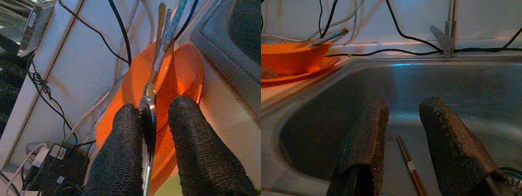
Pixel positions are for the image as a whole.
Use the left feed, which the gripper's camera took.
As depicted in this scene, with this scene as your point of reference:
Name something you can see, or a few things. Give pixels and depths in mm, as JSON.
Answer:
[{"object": "slim metal utensil handle", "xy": [149, 124], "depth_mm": 97}]

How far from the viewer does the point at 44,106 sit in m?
0.535

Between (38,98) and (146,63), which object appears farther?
(38,98)

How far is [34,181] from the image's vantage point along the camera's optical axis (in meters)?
0.510

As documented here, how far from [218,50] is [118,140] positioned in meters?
0.232

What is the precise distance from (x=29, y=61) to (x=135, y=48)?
0.230 meters

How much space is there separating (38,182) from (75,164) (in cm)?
9.4

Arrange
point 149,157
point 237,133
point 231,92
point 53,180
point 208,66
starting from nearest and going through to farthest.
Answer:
point 149,157 → point 237,133 → point 231,92 → point 208,66 → point 53,180

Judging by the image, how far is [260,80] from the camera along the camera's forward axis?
0.172 meters

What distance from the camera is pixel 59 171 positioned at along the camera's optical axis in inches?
19.90

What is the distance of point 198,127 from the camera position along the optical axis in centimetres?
7.4

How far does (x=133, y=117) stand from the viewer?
8.9 cm

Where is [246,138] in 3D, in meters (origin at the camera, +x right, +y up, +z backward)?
(0.088, -0.031, -0.152)

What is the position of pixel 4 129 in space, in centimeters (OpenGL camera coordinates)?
(-37.4, -9.3, -63.0)

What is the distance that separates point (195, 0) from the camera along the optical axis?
0.378 m

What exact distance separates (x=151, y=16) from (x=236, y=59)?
229mm

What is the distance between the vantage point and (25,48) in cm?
39.5
